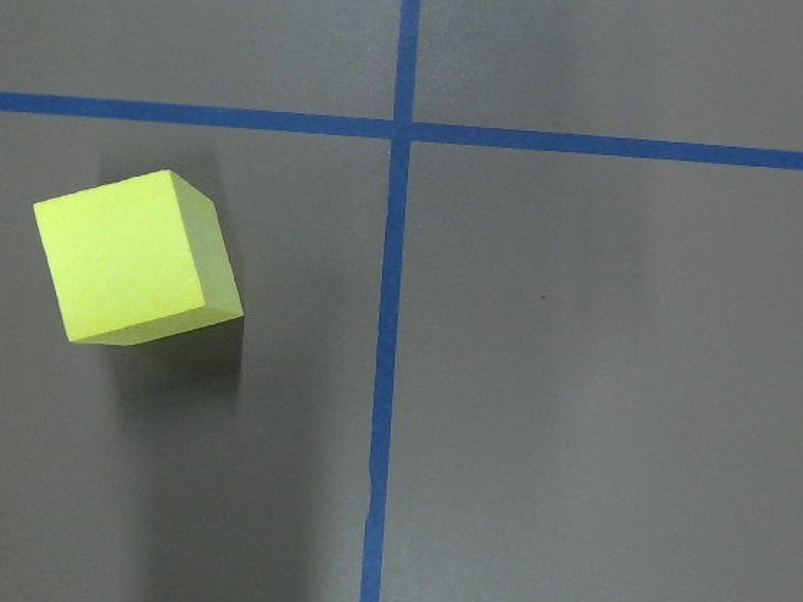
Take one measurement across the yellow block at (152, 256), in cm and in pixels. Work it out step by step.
Physical span ≈ 7.9 cm
Opposite edges: (53, 283), (222, 238)
Span in pixels = √((222 - 53)² + (283 - 238)²) = 175 px
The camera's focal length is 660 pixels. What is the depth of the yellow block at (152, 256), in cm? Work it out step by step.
Depth = focal length × physical span / span in pixels = 660 × 7.9 / 175 = 29.8 cm
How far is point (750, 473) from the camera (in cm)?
35.4
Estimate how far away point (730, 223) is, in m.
0.358
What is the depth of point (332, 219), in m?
0.348
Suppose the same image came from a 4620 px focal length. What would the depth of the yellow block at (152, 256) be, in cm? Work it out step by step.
Depth = focal length × physical span / span in pixels = 4620 × 7.9 / 175 = 208.6 cm
